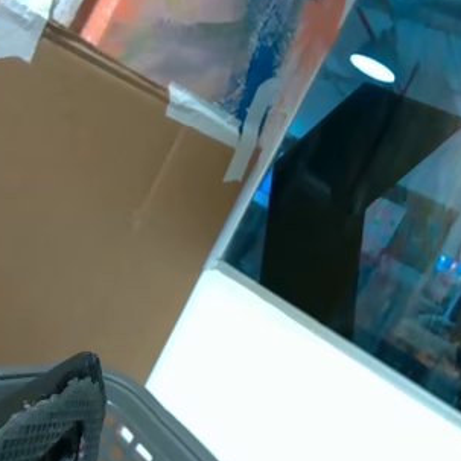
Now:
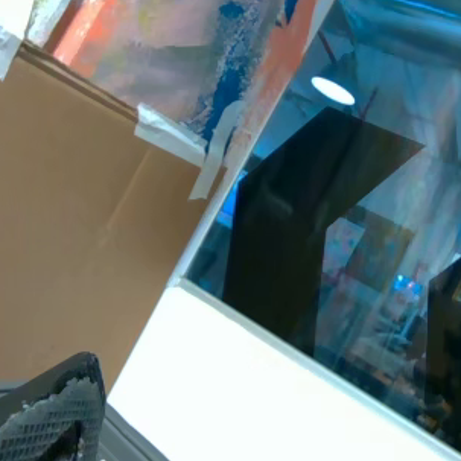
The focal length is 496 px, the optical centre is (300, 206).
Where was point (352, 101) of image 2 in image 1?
[391, 77]
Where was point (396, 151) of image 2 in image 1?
[437, 128]
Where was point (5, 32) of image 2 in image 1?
[30, 12]
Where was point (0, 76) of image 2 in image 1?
[27, 58]
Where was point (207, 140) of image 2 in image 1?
[241, 120]
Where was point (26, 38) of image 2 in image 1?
[51, 18]
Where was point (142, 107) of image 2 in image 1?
[173, 87]
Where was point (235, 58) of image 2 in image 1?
[267, 34]
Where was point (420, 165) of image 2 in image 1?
out of view
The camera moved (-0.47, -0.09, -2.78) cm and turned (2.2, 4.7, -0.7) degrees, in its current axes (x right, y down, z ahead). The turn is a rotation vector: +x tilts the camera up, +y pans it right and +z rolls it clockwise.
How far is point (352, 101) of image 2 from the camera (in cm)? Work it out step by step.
In image 1: (391, 77)
Lens distortion: small
Corrected for the turn = (391, 77) rotated by (-2.2, -4.7, 0.7) degrees = (350, 99)
Parallax in x = 350 - 352 = -2 px, too small to triangulate
Depth ≈ 93.3 cm
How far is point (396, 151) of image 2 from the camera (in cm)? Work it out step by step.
In image 1: (437, 128)
Lens distortion: small
Corrected for the turn = (437, 128) rotated by (-2.2, -4.7, 0.7) degrees = (394, 150)
Parallax in x = 394 - 396 = -2 px, too small to triangulate
Depth ≈ 88.5 cm
